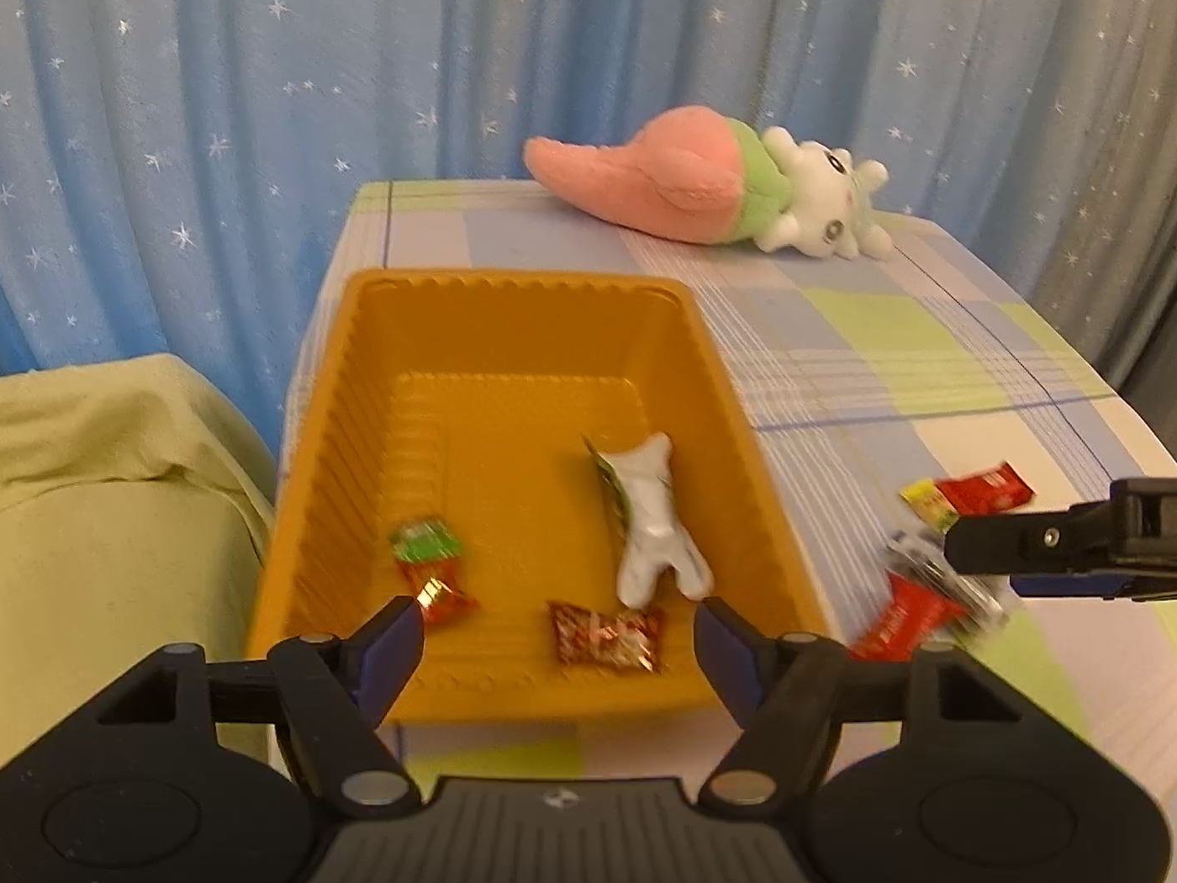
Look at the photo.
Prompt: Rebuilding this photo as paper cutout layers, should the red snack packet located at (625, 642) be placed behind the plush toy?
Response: no

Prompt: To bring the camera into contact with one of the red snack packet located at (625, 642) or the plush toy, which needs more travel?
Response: the plush toy

